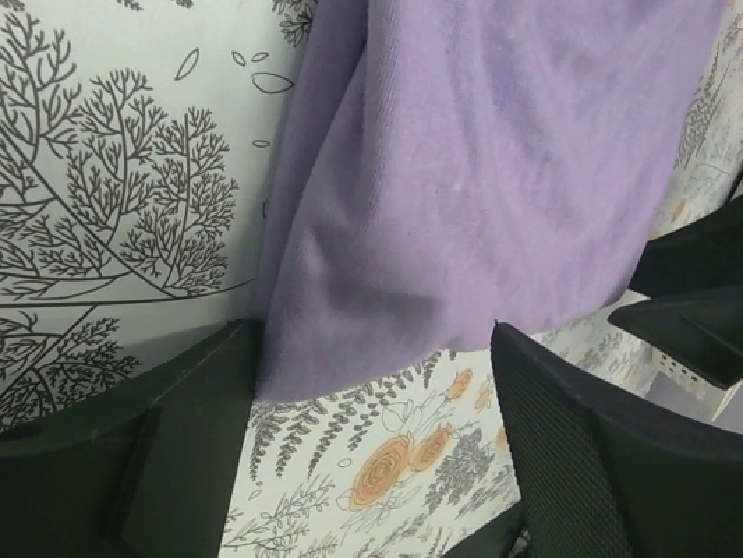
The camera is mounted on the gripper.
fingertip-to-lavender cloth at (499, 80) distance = 9 centimeters.
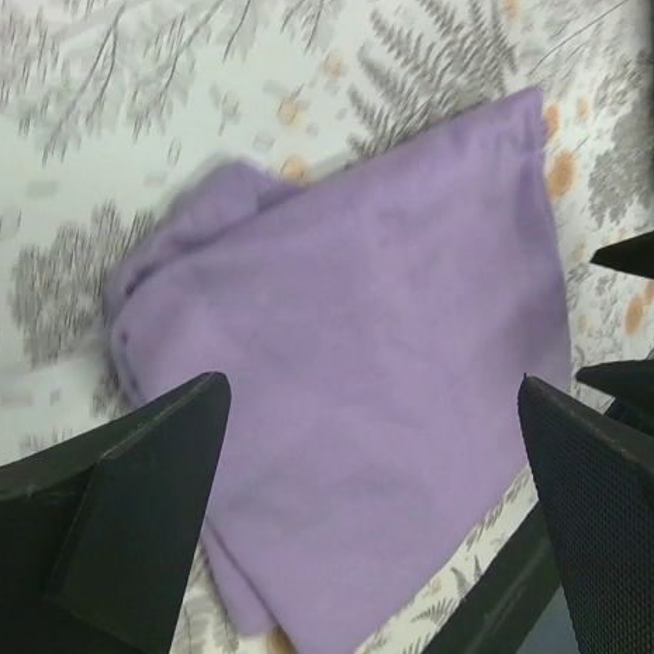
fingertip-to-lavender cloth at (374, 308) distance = 11 centimeters.
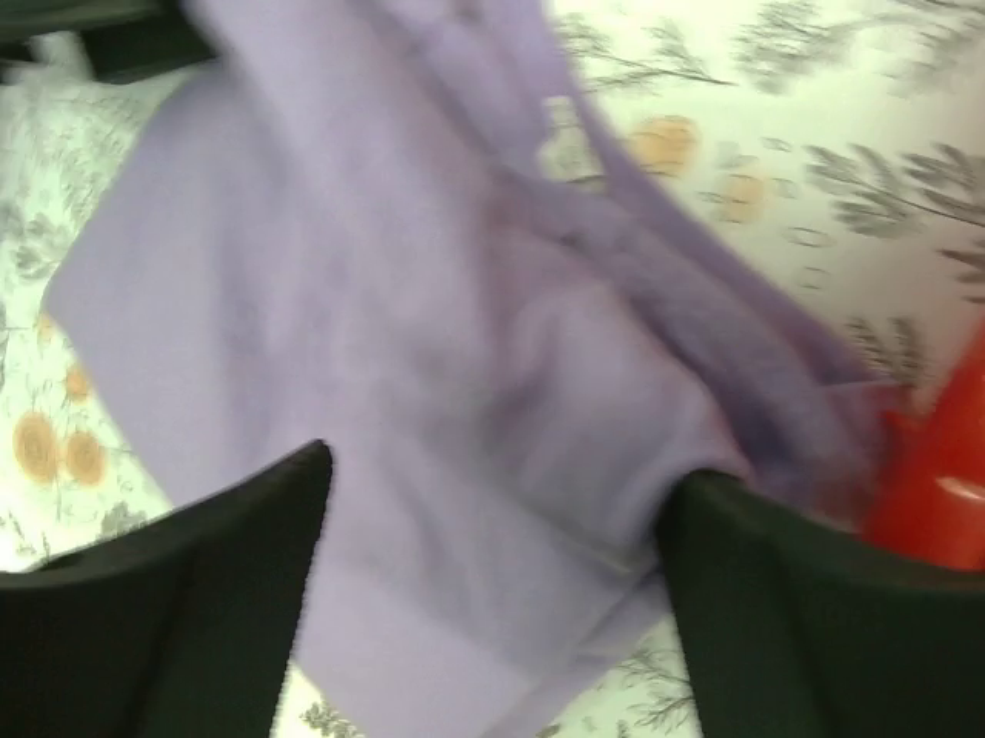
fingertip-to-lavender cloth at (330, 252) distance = 10 centimeters.
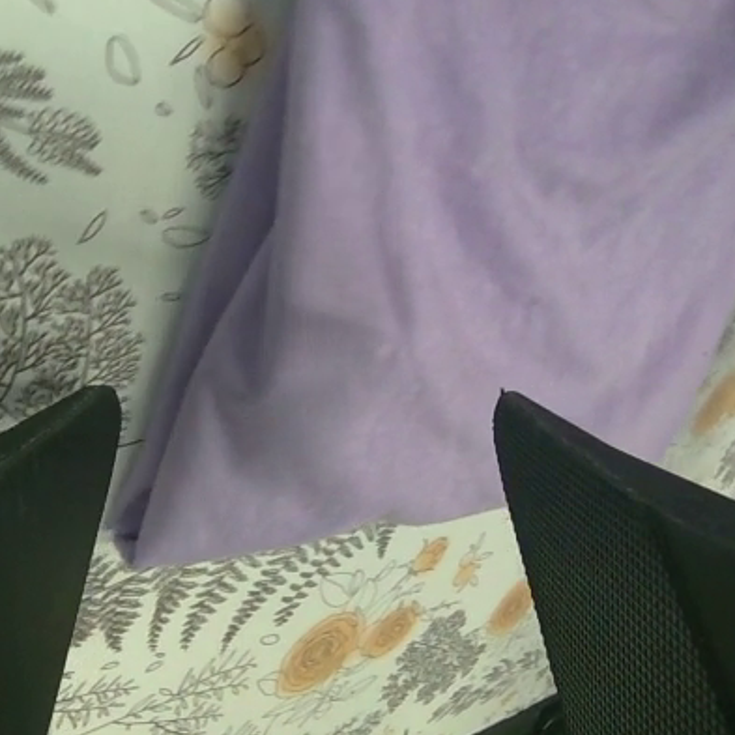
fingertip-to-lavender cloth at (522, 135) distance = 10 centimeters.
